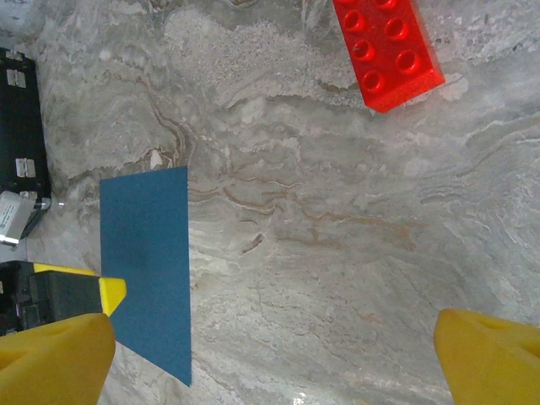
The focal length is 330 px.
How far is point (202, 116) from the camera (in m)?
0.266
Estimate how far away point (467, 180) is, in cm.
14.1
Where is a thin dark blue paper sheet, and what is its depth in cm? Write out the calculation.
Location: (145, 246)
Opposite edges: (143, 174), (147, 359)
Apparent span = √((147 - 143)² + (359 - 174)²) = 185 px
Real span ≈ 18.7 cm
Distance from the camera = focal length × real span / apparent span = 330 × 18.7 / 185 = 33.4 cm
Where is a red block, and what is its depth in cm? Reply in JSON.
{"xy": [396, 67], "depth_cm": 13.8}
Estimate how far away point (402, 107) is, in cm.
16.0
